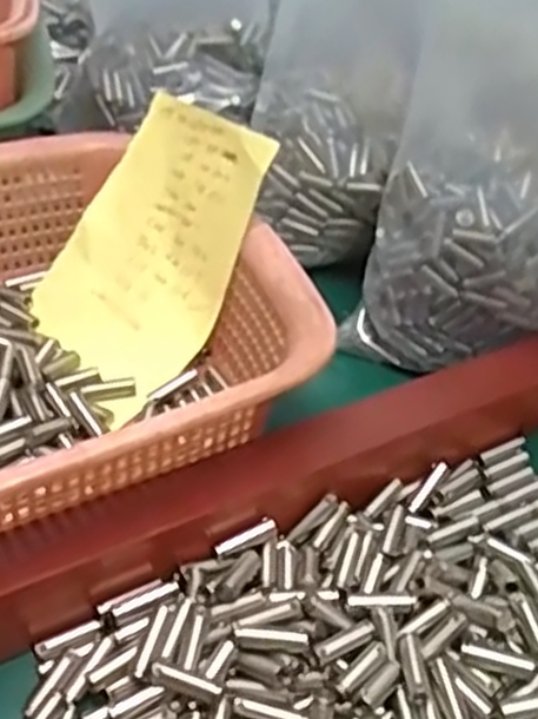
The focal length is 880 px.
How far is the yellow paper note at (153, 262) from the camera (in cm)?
43.0
